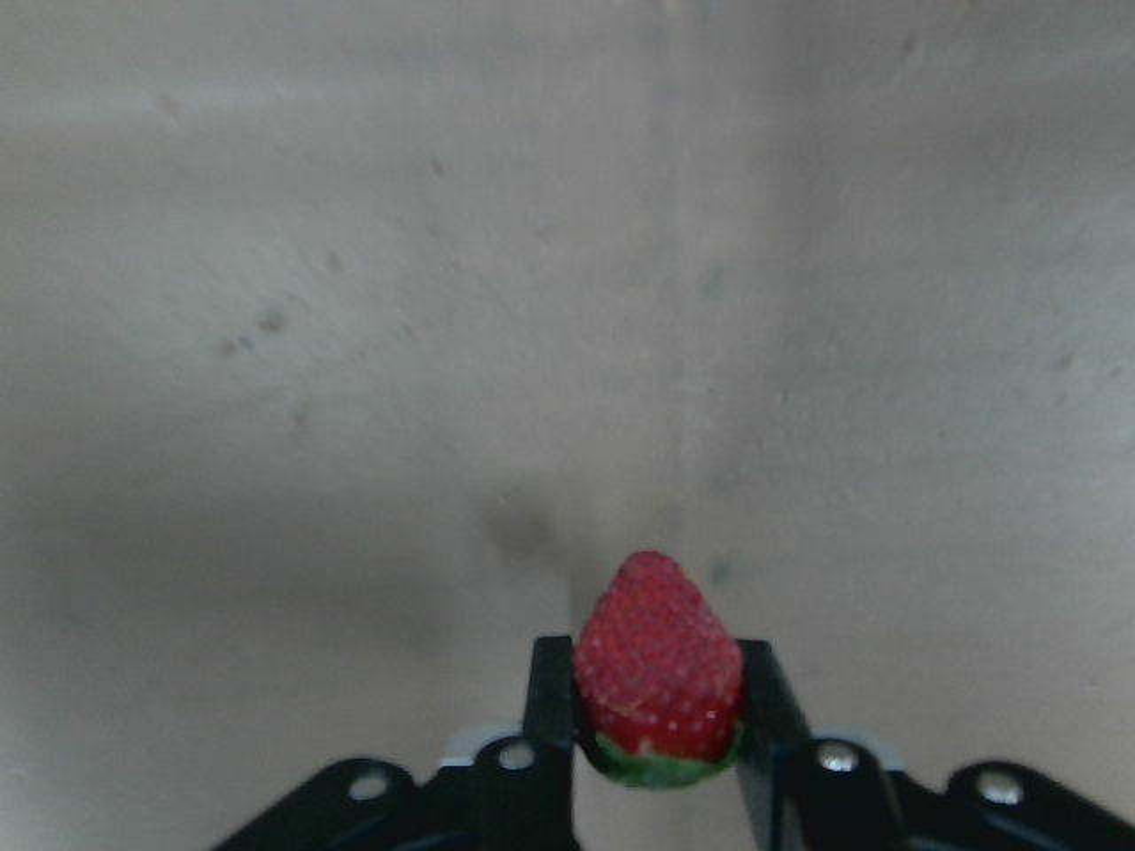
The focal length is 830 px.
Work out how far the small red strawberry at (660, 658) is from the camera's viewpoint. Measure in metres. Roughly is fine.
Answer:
I'd estimate 0.13 m.
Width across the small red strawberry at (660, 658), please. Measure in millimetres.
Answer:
It's about 28 mm across.
